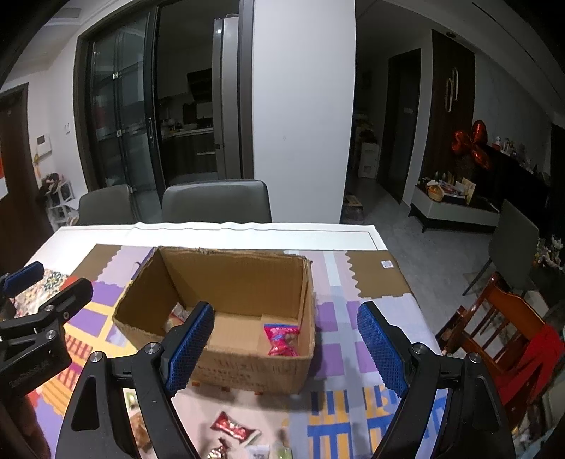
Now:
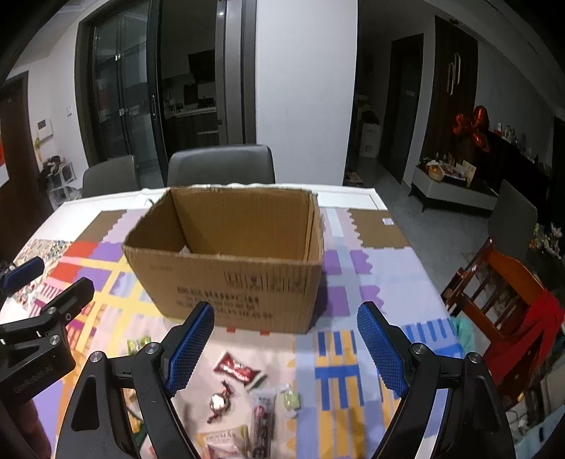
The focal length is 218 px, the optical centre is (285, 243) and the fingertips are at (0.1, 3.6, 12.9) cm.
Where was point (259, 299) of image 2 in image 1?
[251, 376]
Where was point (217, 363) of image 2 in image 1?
[214, 421]
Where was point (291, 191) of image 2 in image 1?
[284, 257]
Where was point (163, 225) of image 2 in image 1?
[154, 285]
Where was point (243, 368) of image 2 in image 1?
[238, 427]
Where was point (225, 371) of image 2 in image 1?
[221, 429]
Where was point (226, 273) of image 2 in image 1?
[217, 360]
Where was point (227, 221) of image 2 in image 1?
[219, 281]
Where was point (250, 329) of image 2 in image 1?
[244, 389]
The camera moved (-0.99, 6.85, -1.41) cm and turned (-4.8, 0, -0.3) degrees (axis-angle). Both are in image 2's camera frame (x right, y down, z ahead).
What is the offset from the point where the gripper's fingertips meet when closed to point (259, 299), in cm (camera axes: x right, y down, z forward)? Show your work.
Match in image 1: (251, 376)
Lens distortion: too large to triangulate
Estimated depth ≈ 23.4 cm
Right of the camera ≈ -2.9 cm
Down from the camera ≈ 6.2 cm
Offset = (right, down, depth) - fingertips = (-2.9, 6.2, 23.4) - (0.1, 3.6, 12.9) = (-3.0, 2.6, 10.5) cm
Is that point where the fingertips would close? no
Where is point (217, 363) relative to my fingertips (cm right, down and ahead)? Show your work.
Match in image 1: (214, 421)
Lens distortion: too large to triangulate
Estimated depth ≈ 25.4 cm
Right of the camera ≈ -9.3 cm
Down from the camera ≈ 16.4 cm
Offset = (right, down, depth) - fingertips = (-9.3, 16.4, 25.4) - (0.1, 3.6, 12.9) = (-9.4, 12.8, 12.5) cm
Is that point where the fingertips would close? no
